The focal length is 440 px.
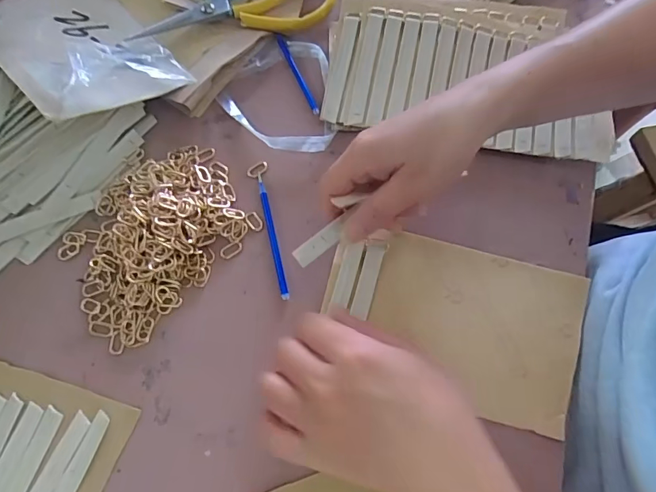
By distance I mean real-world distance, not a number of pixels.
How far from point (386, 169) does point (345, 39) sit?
182 mm

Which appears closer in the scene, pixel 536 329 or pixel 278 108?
pixel 536 329

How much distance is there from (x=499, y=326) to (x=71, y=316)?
1.029 ft

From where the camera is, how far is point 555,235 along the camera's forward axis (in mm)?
346

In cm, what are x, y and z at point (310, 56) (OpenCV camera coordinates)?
(-1.6, -17.6, 40.9)

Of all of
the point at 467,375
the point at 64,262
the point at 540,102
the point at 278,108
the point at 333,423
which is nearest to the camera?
the point at 333,423

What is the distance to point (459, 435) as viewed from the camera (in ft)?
0.71

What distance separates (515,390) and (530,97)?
0.20m

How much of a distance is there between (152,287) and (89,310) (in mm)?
48

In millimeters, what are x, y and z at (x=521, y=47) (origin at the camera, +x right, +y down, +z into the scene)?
(168, -172, 377)

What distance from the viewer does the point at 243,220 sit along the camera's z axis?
0.35m

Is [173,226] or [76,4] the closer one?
[173,226]

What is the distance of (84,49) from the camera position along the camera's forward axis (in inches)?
13.75

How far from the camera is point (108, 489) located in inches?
11.25

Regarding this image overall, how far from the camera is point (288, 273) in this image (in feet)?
1.10

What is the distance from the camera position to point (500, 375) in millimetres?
309

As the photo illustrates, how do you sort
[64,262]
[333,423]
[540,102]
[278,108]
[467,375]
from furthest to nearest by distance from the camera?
[278,108] → [64,262] → [467,375] → [540,102] → [333,423]

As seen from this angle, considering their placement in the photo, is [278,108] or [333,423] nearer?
[333,423]

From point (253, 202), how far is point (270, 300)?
0.08 meters

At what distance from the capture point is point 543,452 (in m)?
0.29

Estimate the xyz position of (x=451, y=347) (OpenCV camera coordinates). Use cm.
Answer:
(9.0, 7.3, 31.6)

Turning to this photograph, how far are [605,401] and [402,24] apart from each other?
0.33 m

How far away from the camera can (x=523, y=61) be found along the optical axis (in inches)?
10.87
